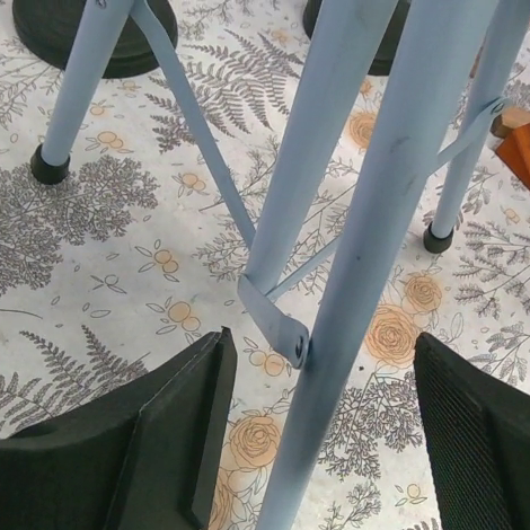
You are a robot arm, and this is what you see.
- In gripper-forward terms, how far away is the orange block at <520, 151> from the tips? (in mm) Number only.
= 259
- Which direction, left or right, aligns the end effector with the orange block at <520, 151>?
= right
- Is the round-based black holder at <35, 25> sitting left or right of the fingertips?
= left
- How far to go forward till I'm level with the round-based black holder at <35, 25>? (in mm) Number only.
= 258
